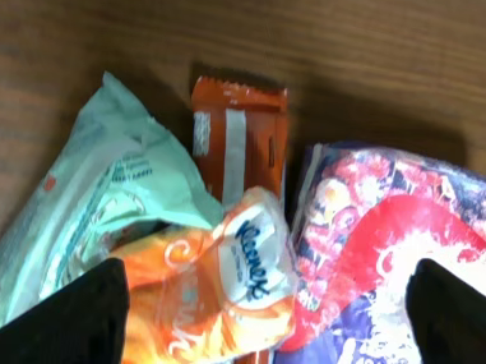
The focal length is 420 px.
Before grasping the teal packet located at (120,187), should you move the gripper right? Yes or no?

no

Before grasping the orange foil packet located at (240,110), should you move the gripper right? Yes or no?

no

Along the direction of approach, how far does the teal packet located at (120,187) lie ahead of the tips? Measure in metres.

0.051 m

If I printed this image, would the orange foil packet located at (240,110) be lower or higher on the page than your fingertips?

higher

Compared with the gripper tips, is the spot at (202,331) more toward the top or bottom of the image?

bottom

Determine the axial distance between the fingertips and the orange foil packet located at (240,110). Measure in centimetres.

10.9 cm

